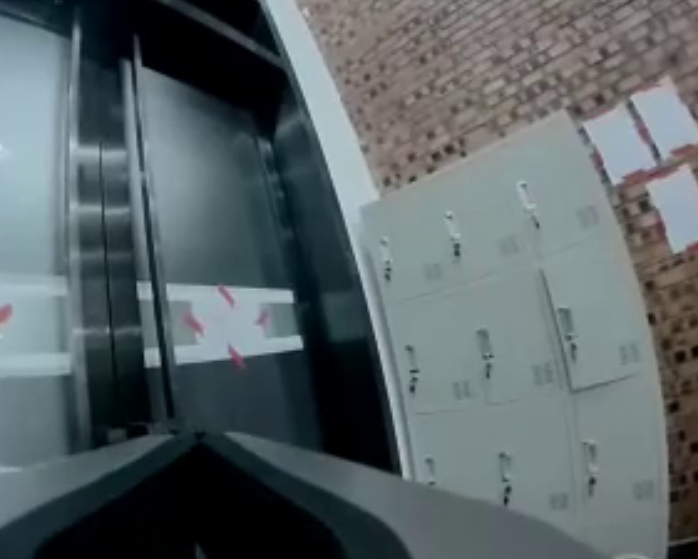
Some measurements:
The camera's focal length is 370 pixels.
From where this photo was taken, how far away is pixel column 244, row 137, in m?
Roughly 1.6 m

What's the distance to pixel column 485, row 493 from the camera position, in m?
Roughly 1.3 m

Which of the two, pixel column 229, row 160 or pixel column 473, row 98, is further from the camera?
Pixel column 473, row 98

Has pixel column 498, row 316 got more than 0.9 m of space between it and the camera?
Yes

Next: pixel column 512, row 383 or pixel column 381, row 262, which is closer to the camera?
Pixel column 512, row 383

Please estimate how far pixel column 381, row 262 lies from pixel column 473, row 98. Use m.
Roughly 1.0 m

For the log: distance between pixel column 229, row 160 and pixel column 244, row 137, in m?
Roughly 0.2 m

